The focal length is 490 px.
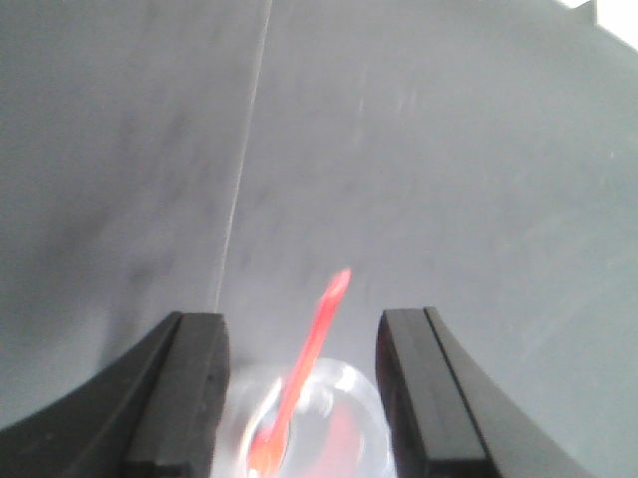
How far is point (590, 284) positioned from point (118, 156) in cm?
33.9

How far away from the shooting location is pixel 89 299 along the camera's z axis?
0.21 meters

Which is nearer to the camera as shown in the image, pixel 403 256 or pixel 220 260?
pixel 220 260

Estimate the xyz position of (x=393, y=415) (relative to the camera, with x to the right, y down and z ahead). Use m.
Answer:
(0.017, 0.039, 0.095)

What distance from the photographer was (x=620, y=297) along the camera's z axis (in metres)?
0.38

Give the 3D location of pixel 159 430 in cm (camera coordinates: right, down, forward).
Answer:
(-2.2, 3.2, 7.3)

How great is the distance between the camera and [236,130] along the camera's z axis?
10.52 inches

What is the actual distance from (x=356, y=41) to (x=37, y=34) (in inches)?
7.35

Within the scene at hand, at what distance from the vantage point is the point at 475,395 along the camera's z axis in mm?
82

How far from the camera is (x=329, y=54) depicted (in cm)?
31.2

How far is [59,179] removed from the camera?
21.9 cm

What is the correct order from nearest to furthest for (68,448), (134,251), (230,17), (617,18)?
(68,448) → (134,251) → (230,17) → (617,18)

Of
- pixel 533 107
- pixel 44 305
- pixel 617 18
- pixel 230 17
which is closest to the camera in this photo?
pixel 44 305

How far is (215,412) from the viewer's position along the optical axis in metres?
0.10

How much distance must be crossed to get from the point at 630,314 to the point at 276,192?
0.991 ft

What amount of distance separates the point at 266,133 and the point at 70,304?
0.433 feet

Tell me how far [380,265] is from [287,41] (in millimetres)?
146

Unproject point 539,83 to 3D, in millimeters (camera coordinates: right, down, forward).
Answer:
(191, -110, 405)

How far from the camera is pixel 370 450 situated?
252 millimetres

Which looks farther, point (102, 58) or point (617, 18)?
point (617, 18)

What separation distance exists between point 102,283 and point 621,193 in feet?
1.34

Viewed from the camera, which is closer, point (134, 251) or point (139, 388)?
point (139, 388)

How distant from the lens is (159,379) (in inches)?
3.35
